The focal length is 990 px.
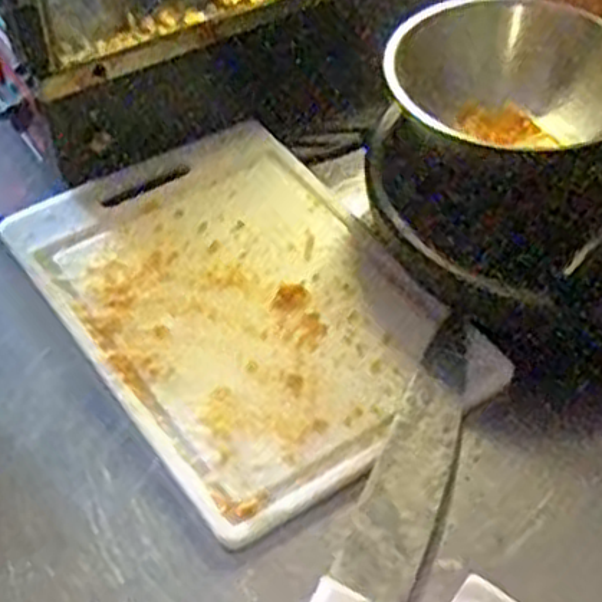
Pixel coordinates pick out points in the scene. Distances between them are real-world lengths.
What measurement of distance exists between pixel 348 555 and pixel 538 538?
0.123m

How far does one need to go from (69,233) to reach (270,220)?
15.7 centimetres

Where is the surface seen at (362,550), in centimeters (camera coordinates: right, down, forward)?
(3.8, 15.3, 60.1)

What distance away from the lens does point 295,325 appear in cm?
70.9

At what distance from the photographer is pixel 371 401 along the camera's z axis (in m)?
0.671

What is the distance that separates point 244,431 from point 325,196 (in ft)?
0.775

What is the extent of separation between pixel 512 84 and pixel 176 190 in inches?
10.82

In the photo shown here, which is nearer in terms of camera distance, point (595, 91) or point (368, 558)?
point (368, 558)

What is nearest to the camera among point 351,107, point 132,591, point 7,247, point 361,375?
point 132,591

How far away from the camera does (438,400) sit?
0.677 meters

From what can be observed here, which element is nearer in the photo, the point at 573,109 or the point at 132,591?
the point at 132,591

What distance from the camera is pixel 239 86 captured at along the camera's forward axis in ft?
2.678

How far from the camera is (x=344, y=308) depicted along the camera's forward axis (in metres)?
0.720

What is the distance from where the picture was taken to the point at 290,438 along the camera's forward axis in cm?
64.6

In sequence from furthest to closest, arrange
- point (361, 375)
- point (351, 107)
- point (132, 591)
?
point (351, 107)
point (361, 375)
point (132, 591)

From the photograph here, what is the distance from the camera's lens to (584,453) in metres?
0.669

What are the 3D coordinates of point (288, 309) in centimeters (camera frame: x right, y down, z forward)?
(-0.9, 0.6, 71.8)

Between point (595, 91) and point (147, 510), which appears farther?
point (595, 91)

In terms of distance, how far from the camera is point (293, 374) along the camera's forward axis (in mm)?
680

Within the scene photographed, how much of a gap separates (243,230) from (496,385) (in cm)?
22.9

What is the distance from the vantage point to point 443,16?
2.452 feet

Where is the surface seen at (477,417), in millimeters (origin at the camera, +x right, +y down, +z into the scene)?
(121, 80, 675)

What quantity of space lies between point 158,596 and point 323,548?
0.342ft
